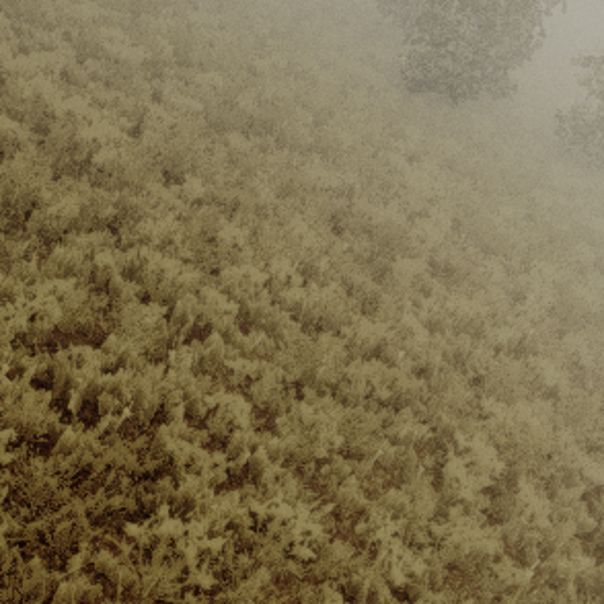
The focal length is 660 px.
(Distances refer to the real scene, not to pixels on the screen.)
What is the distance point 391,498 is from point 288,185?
17.6ft

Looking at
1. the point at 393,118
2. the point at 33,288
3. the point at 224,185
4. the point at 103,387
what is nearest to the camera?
the point at 103,387

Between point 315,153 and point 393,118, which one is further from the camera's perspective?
point 393,118

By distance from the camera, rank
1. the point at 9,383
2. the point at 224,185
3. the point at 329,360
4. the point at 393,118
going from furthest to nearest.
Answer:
1. the point at 393,118
2. the point at 224,185
3. the point at 329,360
4. the point at 9,383

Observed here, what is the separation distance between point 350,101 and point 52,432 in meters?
10.9

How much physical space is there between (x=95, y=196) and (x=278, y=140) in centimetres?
489

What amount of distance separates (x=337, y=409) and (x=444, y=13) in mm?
13370

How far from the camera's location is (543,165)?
58.0 feet

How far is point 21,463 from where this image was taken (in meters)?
5.12

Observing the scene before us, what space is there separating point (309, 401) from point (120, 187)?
3.81 m

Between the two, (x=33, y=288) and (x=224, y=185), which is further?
(x=224, y=185)

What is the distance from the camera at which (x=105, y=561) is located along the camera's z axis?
184 inches

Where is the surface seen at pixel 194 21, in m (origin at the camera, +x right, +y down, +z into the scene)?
(-2.32, -6.16, 14.37)

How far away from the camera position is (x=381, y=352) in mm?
7837

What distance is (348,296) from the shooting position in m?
8.81

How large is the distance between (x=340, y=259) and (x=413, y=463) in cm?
315

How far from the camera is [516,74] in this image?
91.4 feet

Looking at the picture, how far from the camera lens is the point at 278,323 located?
7587 mm

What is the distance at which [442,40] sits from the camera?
56.0 ft

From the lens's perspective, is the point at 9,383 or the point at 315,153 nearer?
the point at 9,383

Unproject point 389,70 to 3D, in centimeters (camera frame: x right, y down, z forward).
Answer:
(251, -656, 1825)

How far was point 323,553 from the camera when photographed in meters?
5.25

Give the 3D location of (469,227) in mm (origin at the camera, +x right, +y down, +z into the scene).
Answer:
(2997, -1348, 11455)
